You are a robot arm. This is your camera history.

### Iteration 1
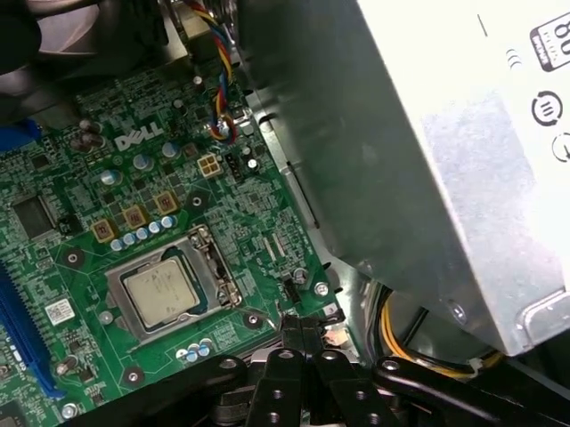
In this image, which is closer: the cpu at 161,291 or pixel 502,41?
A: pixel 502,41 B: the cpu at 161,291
A

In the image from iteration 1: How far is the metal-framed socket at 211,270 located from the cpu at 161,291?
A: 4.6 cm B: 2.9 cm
B


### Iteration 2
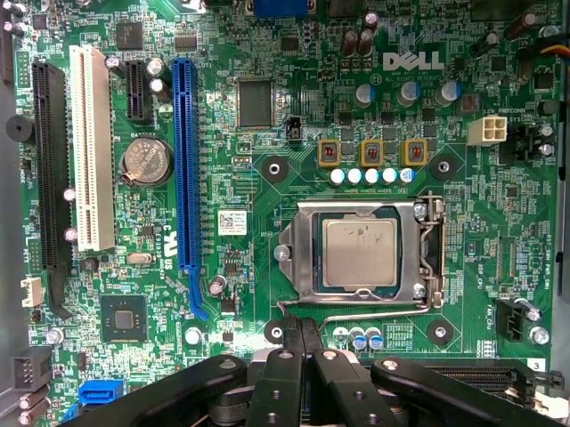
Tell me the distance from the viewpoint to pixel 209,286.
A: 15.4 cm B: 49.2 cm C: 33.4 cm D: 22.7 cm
A

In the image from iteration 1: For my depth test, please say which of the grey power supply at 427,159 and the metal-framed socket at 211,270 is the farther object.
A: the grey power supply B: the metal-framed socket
B

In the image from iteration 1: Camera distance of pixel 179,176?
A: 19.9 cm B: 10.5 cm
A

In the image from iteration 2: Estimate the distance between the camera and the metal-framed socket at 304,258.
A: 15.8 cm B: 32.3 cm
A

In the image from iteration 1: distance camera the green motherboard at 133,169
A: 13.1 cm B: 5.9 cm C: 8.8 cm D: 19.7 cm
D

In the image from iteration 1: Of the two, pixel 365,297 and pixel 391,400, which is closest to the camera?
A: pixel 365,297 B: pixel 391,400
B

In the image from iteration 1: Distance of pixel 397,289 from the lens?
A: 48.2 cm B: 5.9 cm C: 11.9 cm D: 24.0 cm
C

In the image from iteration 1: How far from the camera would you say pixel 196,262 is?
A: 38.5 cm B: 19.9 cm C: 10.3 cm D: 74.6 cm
B

